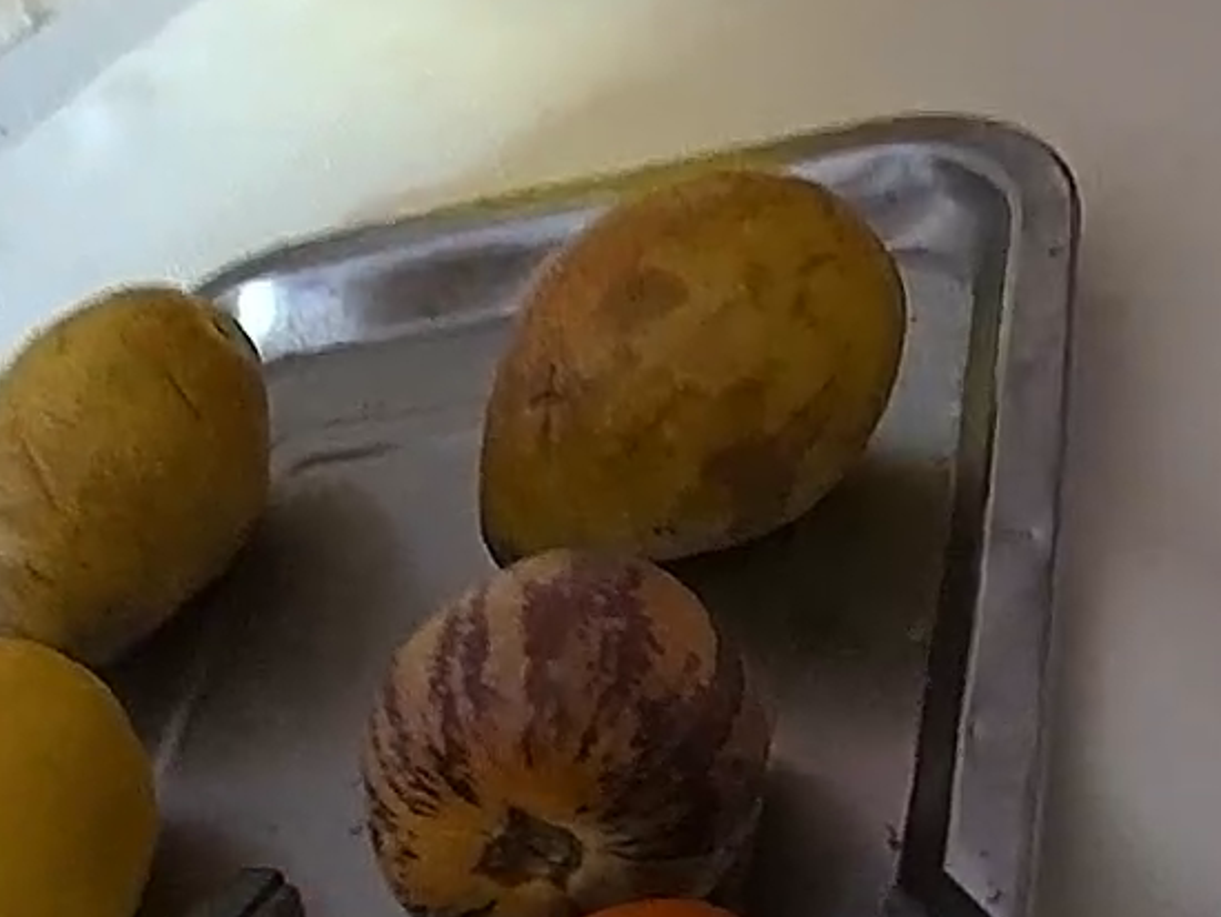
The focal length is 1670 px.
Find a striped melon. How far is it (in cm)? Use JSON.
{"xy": [567, 749], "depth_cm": 19.0}
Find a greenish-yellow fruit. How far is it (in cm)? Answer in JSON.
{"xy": [109, 489], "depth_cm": 27.5}
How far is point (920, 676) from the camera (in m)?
0.226
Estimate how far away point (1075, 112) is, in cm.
30.4
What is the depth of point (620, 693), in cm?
19.1
